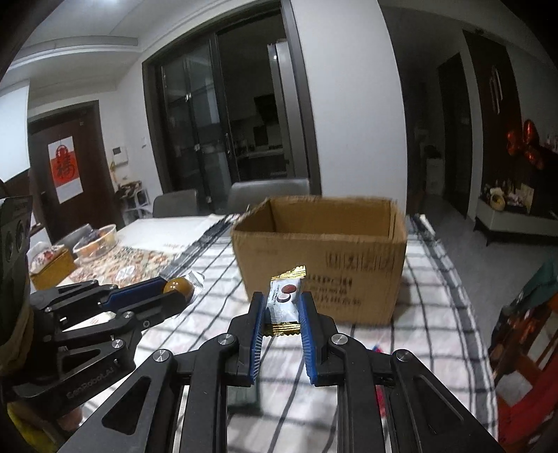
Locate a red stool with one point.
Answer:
[524,341]

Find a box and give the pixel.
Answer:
(53,267)

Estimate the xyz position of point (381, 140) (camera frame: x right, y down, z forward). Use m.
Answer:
(0.636, -0.547, 1.180)

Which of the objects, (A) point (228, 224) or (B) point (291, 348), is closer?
(B) point (291, 348)

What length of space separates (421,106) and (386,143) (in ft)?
8.41

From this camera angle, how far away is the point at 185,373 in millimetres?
60

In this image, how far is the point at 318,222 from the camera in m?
0.39

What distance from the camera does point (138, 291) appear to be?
0.443 ft

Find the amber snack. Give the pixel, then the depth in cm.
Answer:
(178,287), 14.8 cm

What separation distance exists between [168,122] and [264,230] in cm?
200.8

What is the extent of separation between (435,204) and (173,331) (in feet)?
10.70

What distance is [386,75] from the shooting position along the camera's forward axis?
38.30 inches

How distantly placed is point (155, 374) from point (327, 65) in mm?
1522

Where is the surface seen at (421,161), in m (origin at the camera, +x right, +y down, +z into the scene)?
(2.278, -1.088, 2.830)

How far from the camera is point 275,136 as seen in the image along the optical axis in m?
3.66

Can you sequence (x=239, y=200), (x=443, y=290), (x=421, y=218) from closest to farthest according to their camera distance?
(x=443, y=290) < (x=421, y=218) < (x=239, y=200)

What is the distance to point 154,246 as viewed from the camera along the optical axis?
69.7 cm

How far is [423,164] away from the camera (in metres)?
2.80

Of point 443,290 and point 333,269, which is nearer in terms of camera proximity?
point 333,269

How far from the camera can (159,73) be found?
1520 millimetres
